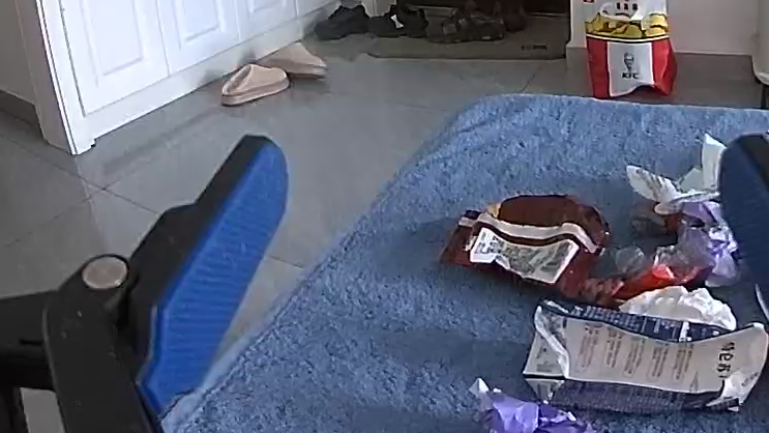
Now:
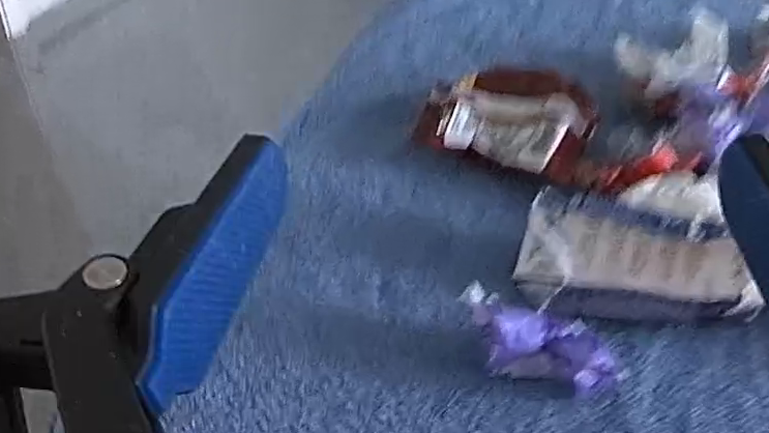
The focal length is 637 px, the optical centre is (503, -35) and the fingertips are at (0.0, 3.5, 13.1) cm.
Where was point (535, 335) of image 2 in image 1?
[529, 420]
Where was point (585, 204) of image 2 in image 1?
[586, 312]
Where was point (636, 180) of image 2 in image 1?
[636, 292]
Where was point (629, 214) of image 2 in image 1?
[628, 320]
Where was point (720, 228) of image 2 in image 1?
[710, 324]
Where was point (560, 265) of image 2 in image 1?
[562, 363]
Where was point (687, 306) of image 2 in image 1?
[675, 397]
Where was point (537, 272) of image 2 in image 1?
[543, 370]
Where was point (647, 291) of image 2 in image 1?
[639, 385]
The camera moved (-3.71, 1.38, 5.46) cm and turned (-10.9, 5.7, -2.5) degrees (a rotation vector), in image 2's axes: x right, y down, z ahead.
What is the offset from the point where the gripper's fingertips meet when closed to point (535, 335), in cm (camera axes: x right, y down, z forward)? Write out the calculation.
Match in image 1: (529, 420)
Lens distortion: significant, but it mostly cancels in the depth
With the camera's turn undone = (529, 420) rotated by (10.9, -5.7, 2.5) degrees = (451, 257)
Disparity in x = 451 − 535 = -84 px
Pixels from centre = 451 − 503 = -52 px
Depth = (focal length × move right − pixels from centre × move ahead) / disparity = (637 × (-3.71) − (-52) × 5.46) / (-84) = (-2363.27 − (-283.92)) / (-84) = -2079.35 / (-84) = 24.8 cm
Right of the camera ≈ 1.4 cm
Down from the camera ≈ 16.4 cm
From the fingertips = (right, down, depth) − fingertips = (1.4, 16.4, 24.8) − (0.0, 3.5, 13.1) = (1.4, 12.9, 11.7) cm
If I closed now, would that point be between the fingertips? no
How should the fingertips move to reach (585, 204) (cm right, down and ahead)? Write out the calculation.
Match in image 1: (586, 312)
Lens distortion: significant, but it mostly cancels in the depth
With the camera's turn undone = (586, 312) rotated by (10.9, -5.7, 2.5) degrees = (507, 168)
Disparity in x = 507 − 585 = -78 px
Pixels from centre = 507 − 503 = 4 px
Depth = (focal length × move right − pixels from centre × move ahead) / disparity = (637 × (-3.71) − 4 × 5.46) / (-78) = (-2363.27 − 21.84) / (-78) = -2385.11 / (-78) = 30.6 cm
Right of the camera ≈ 4.1 cm
Down from the camera ≈ 12.1 cm
From the fingertips = (right, down, depth) − fingertips = (4.1, 12.1, 30.6) − (0.0, 3.5, 13.1) = (4.1, 8.6, 17.5) cm
If I closed now, would that point be between the fingertips? no
